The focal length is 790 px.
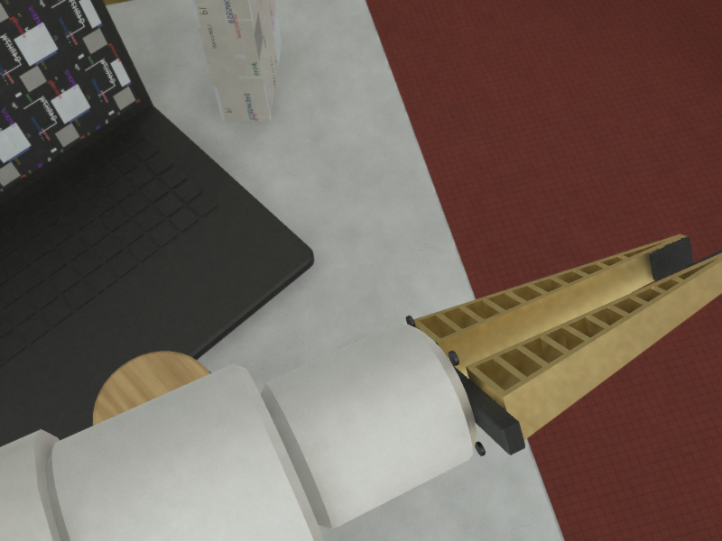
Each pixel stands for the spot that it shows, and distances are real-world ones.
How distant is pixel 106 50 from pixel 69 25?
0.119 ft

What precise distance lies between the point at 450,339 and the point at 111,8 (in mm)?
600

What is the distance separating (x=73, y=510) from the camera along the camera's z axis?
0.214 metres

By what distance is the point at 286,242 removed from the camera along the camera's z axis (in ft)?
1.943

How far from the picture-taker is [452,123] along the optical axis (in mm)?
1514

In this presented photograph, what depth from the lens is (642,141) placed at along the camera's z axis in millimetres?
1481

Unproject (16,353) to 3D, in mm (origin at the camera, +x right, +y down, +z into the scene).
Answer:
(-240, 58, 550)

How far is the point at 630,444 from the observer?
118.9 cm

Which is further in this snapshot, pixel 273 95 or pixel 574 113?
pixel 574 113

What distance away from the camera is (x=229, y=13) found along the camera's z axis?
1.860ft

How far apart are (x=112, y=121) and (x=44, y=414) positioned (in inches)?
9.82

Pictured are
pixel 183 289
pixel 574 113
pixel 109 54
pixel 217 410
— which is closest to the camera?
pixel 217 410

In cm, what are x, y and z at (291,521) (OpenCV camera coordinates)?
(-2.0, 7.1, 22.2)

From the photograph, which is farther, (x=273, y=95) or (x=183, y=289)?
(x=273, y=95)

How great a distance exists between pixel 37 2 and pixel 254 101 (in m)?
0.175

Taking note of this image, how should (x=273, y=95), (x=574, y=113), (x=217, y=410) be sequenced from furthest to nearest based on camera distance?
(x=574, y=113) > (x=273, y=95) > (x=217, y=410)

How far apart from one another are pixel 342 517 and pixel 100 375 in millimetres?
346

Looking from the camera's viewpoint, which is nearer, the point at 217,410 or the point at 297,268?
the point at 217,410

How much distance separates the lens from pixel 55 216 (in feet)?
1.995

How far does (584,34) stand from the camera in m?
1.624

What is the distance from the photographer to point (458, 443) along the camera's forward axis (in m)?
0.247

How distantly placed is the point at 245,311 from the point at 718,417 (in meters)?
0.922

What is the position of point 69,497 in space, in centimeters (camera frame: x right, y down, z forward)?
(-8.0, 6.2, 21.6)
